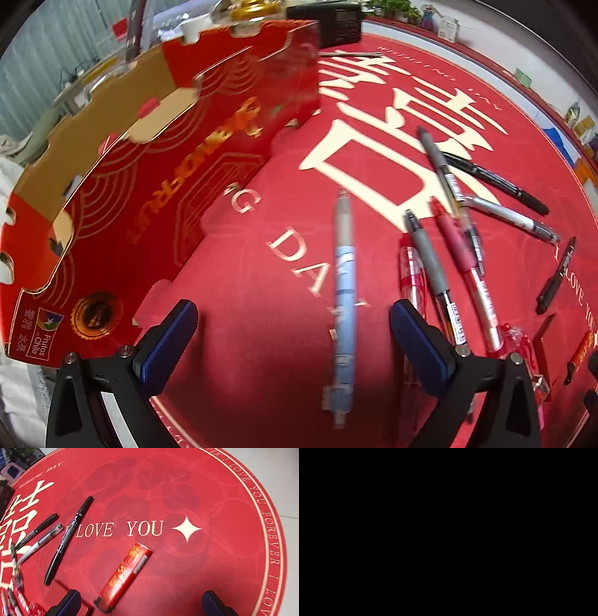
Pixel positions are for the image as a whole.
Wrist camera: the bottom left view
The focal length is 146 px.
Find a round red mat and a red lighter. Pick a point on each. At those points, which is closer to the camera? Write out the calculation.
Round red mat: pixel (186, 494), depth ≈ 16.1 cm
Red lighter: pixel (126, 576), depth ≈ 13.7 cm
Compare the depths: 13.7 < 16.1
Closer: red lighter
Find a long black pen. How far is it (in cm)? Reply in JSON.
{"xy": [68, 541], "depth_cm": 18.5}
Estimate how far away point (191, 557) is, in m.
0.136
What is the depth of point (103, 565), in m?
0.158
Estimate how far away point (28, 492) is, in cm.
30.7
